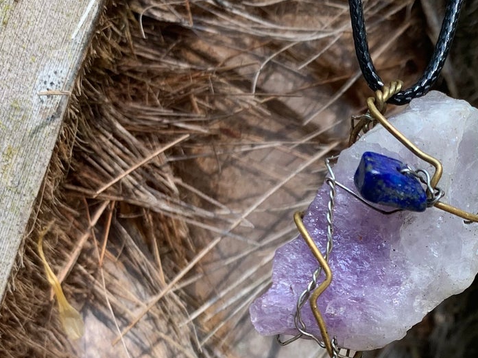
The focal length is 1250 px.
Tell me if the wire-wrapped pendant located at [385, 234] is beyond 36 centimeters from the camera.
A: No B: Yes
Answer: A
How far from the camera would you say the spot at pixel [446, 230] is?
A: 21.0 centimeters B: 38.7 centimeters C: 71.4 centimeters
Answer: A
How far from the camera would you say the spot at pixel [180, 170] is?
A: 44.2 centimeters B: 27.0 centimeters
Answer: B
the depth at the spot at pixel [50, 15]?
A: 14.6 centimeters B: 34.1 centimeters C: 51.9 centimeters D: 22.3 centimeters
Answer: D
